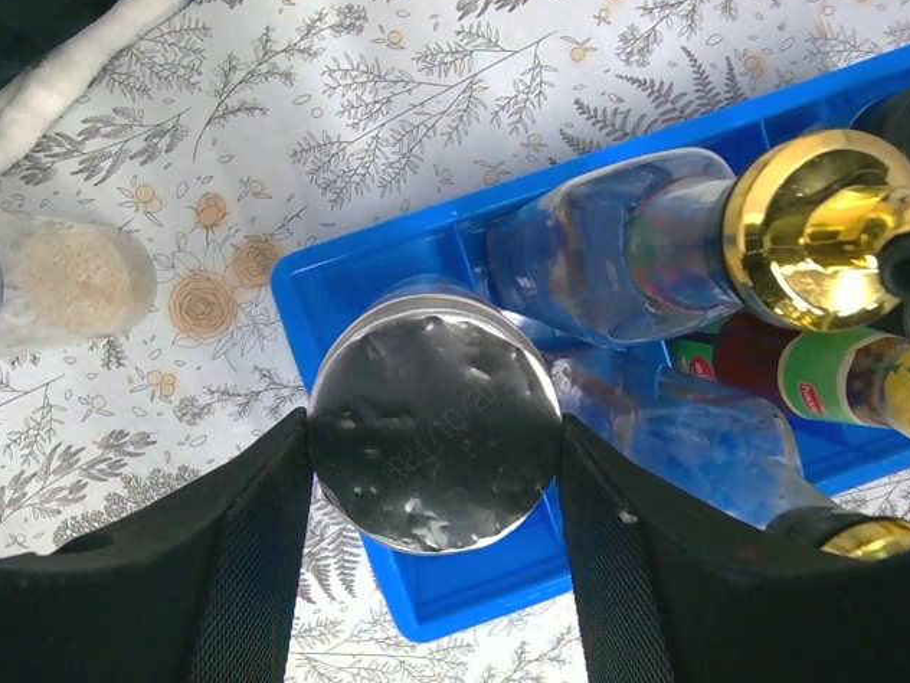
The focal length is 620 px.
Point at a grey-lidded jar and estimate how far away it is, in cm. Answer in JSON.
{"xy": [434, 408], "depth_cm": 13.0}
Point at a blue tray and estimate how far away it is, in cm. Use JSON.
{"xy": [460, 590], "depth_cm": 31.9}
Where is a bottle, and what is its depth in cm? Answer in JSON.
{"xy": [854, 376], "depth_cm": 21.2}
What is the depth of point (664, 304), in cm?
15.9
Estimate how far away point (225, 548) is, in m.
0.081
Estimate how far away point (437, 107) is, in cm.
36.0
